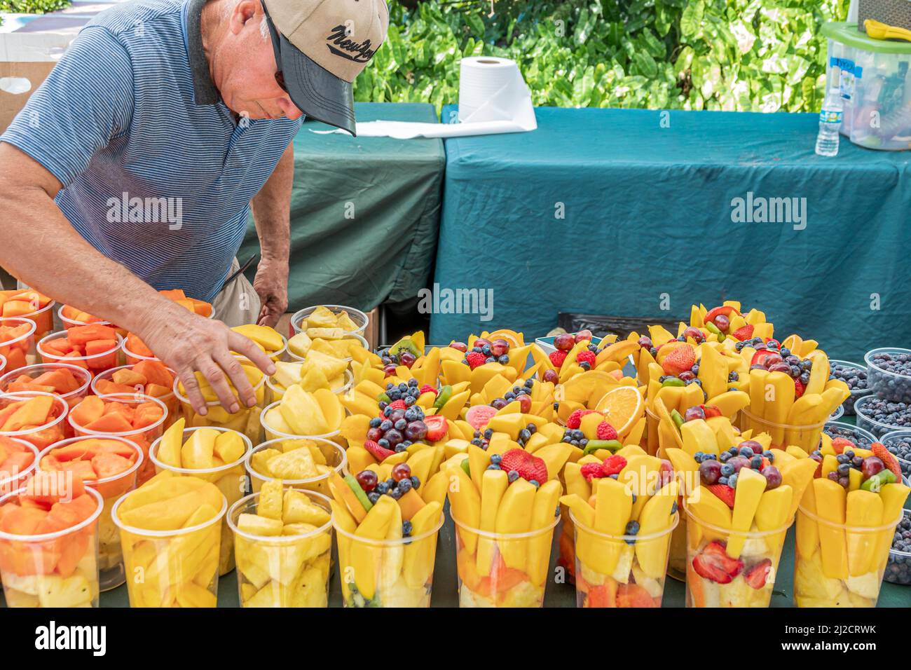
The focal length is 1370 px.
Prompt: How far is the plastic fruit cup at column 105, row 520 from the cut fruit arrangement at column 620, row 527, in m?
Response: 0.47

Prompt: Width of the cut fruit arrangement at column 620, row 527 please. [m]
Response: 0.09

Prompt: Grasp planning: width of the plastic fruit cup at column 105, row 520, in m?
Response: 0.09

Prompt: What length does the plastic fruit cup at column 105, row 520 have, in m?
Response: 0.14

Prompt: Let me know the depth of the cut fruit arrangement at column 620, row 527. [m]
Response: 1.22

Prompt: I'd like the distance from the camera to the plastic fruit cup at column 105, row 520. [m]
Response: 1.27

